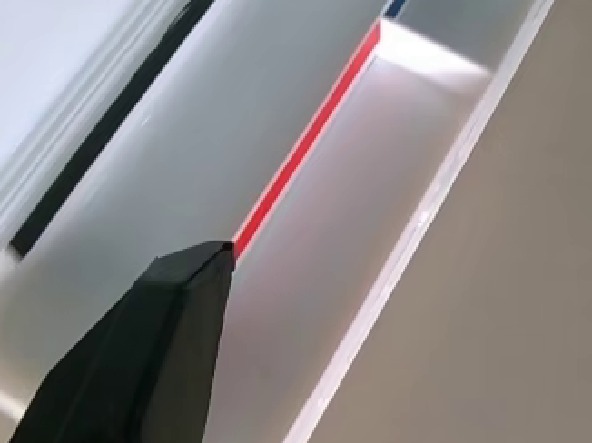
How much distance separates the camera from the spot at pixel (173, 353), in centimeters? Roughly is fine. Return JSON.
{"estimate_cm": 9}

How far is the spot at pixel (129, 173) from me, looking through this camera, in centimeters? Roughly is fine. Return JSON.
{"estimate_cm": 20}

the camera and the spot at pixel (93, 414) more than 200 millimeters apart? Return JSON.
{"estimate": false}

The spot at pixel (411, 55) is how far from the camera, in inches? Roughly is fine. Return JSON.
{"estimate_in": 8}

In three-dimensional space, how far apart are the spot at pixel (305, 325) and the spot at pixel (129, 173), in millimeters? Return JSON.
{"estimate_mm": 63}

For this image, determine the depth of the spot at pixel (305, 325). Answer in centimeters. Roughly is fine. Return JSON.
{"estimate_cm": 18}

